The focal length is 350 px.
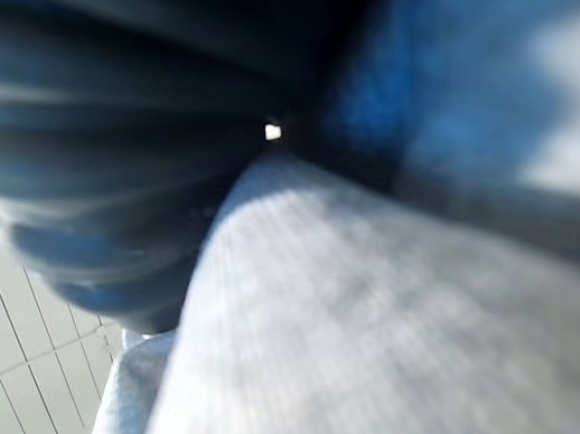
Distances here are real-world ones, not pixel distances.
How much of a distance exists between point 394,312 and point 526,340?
0.014 meters

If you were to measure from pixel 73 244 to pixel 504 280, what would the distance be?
83 millimetres

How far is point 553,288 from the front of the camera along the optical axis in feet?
0.140

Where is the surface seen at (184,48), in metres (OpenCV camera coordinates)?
(-0.020, -0.031, 0.068)

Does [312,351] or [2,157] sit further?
[2,157]

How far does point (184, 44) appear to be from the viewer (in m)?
0.068

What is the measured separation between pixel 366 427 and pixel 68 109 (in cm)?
7.0

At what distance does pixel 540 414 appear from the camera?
0.049 m

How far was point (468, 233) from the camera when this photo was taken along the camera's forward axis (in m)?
0.054

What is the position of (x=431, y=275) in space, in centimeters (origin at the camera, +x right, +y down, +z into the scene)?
(2.0, 0.8, 4.8)

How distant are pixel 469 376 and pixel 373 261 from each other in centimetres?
1.9

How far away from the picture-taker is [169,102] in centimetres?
6.8

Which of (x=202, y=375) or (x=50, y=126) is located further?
(x=50, y=126)

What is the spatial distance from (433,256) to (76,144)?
0.215ft

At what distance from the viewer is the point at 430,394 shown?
0.037 metres

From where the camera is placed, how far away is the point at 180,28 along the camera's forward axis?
0.064m

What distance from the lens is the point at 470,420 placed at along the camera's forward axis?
41mm

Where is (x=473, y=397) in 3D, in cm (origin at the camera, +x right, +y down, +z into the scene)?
(2.1, 2.1, 3.9)

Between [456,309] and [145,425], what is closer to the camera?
[456,309]

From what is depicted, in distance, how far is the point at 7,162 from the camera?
6.6 centimetres
